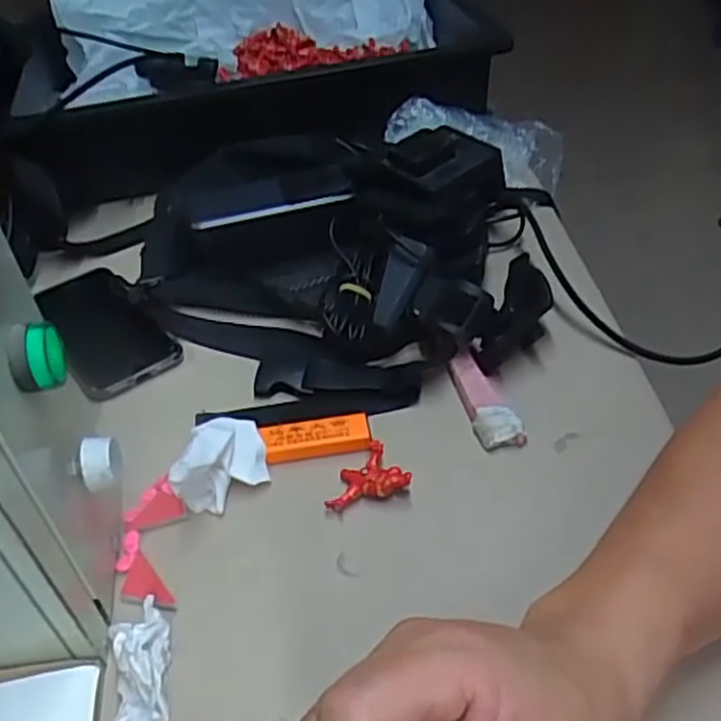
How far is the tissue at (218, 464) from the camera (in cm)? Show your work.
Edges: (168, 474), (269, 474)
Real size across the view ≈ 5.8 cm
Size in the image = 269 − 168 = 101 px
Focal length ≈ 740 px
Distance from the camera = focal length × real size ÷ size in the image = 740 × 5.8 ÷ 101 = 42.5 cm
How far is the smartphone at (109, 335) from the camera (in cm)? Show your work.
Edges: (83, 274), (138, 384)
Real size across the view ≈ 9.0 cm
Size in the image = √((138 − 83)² + (384 − 274)²) = 123 px
Distance from the camera = focal length × real size ÷ size in the image = 740 × 9.0 ÷ 123 = 54.1 cm
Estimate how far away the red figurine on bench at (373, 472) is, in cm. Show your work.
Edges: (325, 506), (383, 449)
Real size across the view ≈ 4.7 cm
Size in the image = √((383 − 325)² + (506 − 449)²) = 81 px
Distance from the camera = focal length × real size ÷ size in the image = 740 × 4.7 ÷ 81 = 42.9 cm
